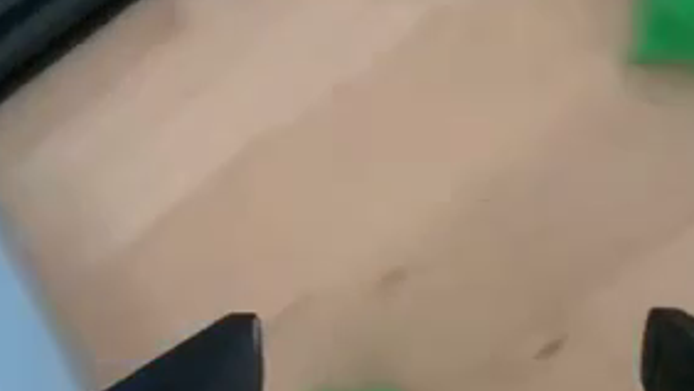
Prompt: the depth at the spot at pixel x=220, y=372 in centimetres? A rough figure will do.
Response: 9 centimetres

Prompt: Compute the depth of the spot at pixel x=107, y=379 in camera coordinates. (Unit: centimetres) A rough figure will do.
Response: 25 centimetres

Prompt: Please report the distance between the lens and the spot at pixel x=47, y=79. (Unit: centimetres) A rough figure will do.
Response: 27 centimetres

Prompt: How far back from the lens is the spot at pixel x=153, y=134 in centimetres? A rough figure will do.
Response: 26 centimetres

Prompt: I'd like to know the distance between the spot at pixel x=153, y=134 and the spot at pixel x=107, y=379. (Unit: centimetres) A rough figure will do.
Response: 8 centimetres

Prompt: Give me the depth of the spot at pixel x=397, y=259. (Unit: centimetres) A rough figure will do.
Response: 24 centimetres

